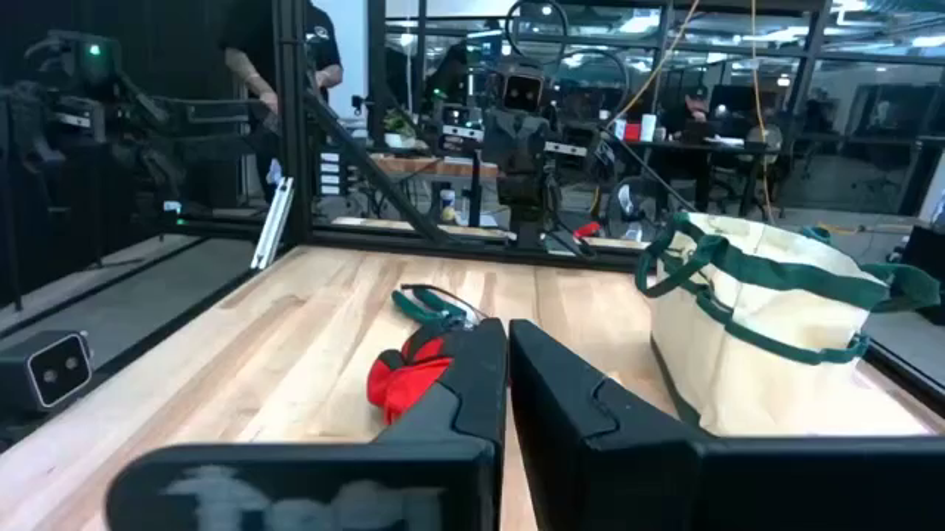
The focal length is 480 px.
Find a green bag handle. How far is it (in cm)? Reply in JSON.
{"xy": [913, 285], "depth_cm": 34.1}
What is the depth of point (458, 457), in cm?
3.4
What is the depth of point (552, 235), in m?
0.764
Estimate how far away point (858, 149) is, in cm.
398.5
